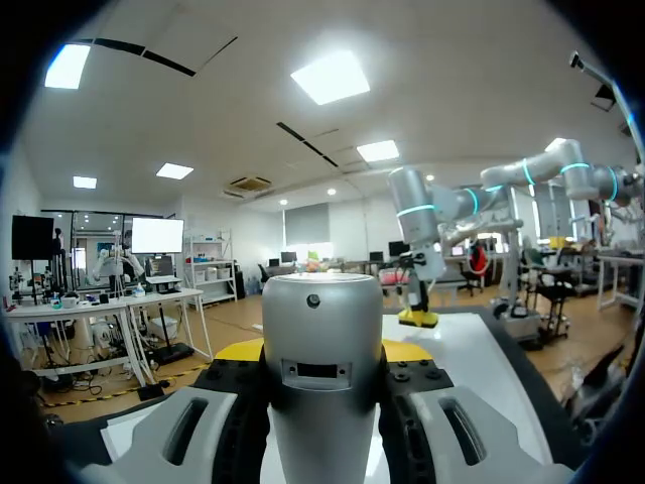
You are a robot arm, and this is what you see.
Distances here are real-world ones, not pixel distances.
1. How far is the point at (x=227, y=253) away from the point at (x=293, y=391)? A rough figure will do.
~548cm.
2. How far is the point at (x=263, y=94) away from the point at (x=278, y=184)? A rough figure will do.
~280cm.
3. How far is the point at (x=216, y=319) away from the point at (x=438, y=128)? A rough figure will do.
~461cm.
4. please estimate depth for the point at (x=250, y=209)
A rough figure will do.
~548cm.
